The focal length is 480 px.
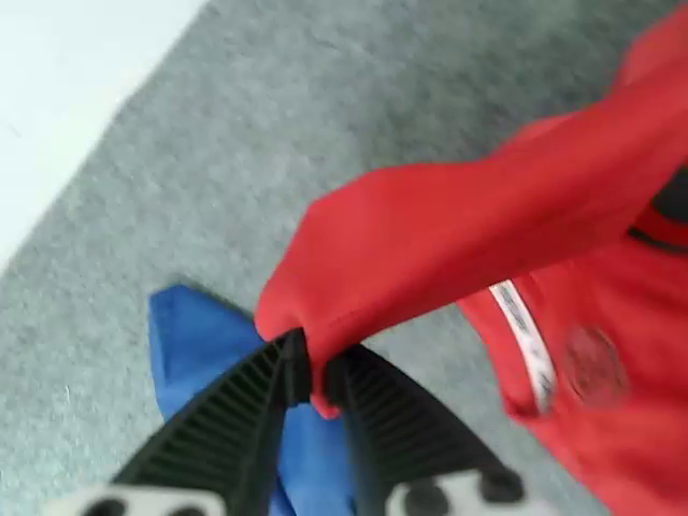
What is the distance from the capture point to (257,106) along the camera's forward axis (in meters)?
0.287

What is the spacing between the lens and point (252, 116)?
0.947 feet

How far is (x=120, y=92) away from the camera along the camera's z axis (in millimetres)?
325

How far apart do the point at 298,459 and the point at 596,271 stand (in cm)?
16.4

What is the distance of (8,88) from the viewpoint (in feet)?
0.923

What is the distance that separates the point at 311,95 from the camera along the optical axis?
0.273 meters

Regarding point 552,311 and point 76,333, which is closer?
point 552,311

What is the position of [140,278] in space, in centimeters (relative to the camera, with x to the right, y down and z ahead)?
(-13.6, 1.3, 32.7)

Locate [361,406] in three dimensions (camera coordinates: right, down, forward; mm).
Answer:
(4, 31, 101)

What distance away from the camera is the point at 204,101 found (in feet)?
0.991

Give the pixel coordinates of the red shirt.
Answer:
(484, 235)

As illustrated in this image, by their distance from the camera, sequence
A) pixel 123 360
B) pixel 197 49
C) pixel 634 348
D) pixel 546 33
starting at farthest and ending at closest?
pixel 123 360 > pixel 197 49 > pixel 546 33 > pixel 634 348

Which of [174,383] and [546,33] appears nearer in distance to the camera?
[546,33]

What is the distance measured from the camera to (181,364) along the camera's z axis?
266mm

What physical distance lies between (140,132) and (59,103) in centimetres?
5.0

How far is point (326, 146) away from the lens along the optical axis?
26.9cm

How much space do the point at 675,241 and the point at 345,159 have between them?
156mm

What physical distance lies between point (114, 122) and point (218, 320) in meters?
0.163
